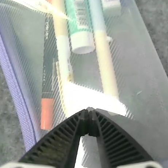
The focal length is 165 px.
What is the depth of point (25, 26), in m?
0.162
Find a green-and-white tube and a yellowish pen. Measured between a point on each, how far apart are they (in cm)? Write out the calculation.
Green-and-white tube: pixel (78, 25), depth ≈ 15.8 cm
Yellowish pen: pixel (63, 55), depth ≈ 15.5 cm
Gap across the image ≈ 3.2 cm
Depth gap = 15.8 - 15.5 = 0.3 cm
Distance = sqrt(gap across the image^2 + depth gap^2) = sqrt(3.2^2 + 0.3^2) = 3.2 cm
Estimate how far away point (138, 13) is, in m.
0.160
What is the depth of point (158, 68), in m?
0.149
